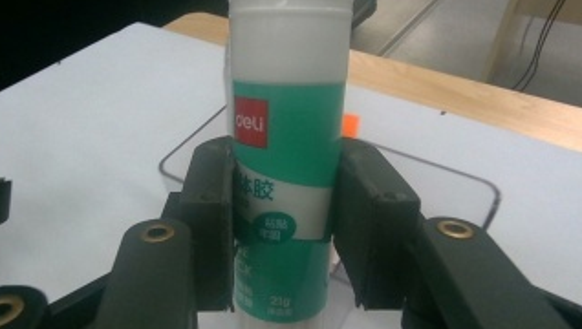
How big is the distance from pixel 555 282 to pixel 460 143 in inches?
5.01

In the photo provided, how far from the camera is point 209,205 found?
73 millimetres

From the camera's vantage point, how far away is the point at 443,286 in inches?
2.44

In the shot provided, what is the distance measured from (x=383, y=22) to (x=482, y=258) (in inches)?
87.17

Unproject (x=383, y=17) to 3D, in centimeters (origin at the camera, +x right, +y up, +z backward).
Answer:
(47.9, 77.4, -215.8)

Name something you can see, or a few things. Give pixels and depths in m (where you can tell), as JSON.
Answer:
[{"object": "white glue stick", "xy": [290, 127], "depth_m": 0.086}, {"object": "clear plastic holder", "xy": [452, 178]}]

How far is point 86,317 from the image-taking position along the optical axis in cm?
6.4

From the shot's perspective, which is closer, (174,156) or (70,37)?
(174,156)

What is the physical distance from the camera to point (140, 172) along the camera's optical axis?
31.0 centimetres

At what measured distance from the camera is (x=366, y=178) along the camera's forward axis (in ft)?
0.270

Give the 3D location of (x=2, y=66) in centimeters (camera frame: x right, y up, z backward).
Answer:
(-51.9, 17.7, -67.1)

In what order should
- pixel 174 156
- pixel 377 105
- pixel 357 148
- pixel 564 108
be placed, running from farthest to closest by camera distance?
pixel 564 108 → pixel 377 105 → pixel 174 156 → pixel 357 148

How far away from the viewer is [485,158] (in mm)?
326

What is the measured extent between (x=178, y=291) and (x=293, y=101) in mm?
46

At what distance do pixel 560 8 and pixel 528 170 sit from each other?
1233 millimetres

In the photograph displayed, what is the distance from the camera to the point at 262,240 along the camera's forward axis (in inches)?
3.72

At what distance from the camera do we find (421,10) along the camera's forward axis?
7.336 ft

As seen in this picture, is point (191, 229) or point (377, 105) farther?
point (377, 105)
